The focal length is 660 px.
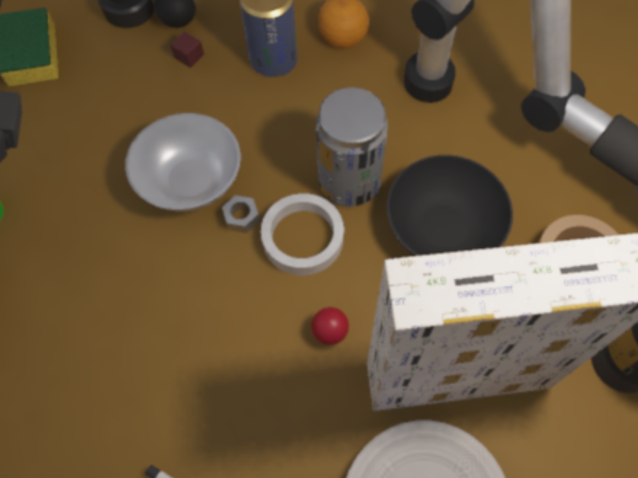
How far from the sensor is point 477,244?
79.7cm

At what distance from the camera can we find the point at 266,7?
32.15 inches

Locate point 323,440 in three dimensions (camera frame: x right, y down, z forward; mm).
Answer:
(5, 216, 714)

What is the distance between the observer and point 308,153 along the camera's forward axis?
2.853 feet

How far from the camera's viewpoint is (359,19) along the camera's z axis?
0.895 meters

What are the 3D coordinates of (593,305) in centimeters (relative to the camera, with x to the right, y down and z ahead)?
(19.8, 4.8, 46.4)

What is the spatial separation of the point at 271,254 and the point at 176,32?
0.389 meters

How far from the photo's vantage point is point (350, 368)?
0.747 meters

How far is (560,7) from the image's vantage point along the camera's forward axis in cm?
64.8

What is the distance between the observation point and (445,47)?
2.687ft

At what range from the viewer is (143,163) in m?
0.839

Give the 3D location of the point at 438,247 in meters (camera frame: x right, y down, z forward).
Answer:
(0.146, 0.011, 0.803)

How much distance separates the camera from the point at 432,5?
75.1cm
